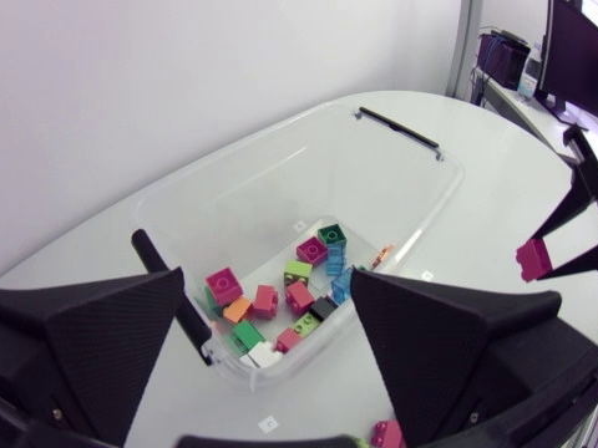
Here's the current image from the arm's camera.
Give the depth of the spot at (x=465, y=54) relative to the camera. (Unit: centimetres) 66.4 centimetres
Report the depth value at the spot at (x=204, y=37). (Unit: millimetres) 402 millimetres
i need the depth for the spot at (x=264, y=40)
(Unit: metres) 0.485 metres
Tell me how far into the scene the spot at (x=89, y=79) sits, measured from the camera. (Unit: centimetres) 30.5 centimetres
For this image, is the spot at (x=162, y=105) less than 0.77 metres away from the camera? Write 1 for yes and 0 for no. 1
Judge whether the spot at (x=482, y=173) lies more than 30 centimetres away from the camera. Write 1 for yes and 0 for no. 1
